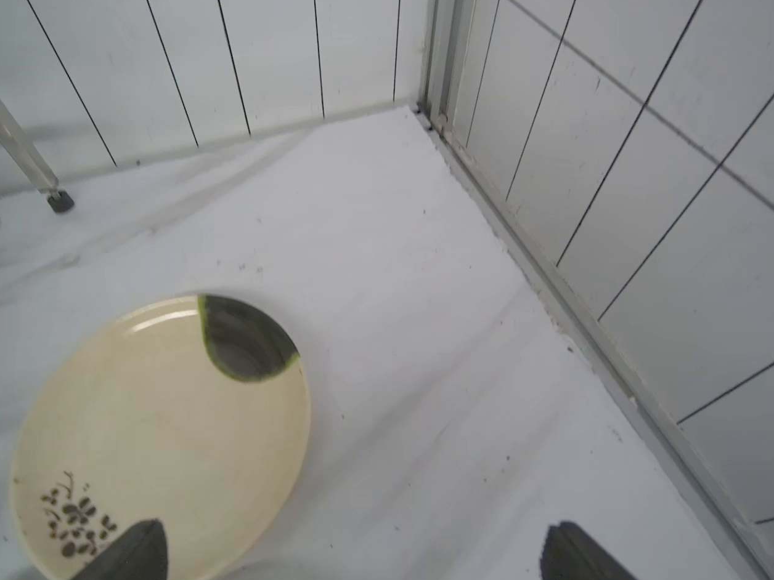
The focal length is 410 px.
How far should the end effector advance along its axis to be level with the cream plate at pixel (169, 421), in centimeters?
About 15.8 cm.
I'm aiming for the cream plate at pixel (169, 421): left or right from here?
Left.
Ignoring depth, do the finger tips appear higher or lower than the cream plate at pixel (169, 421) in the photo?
Lower.
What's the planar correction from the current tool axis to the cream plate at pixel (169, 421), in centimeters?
Left 13.3 cm; down 10.4 cm.
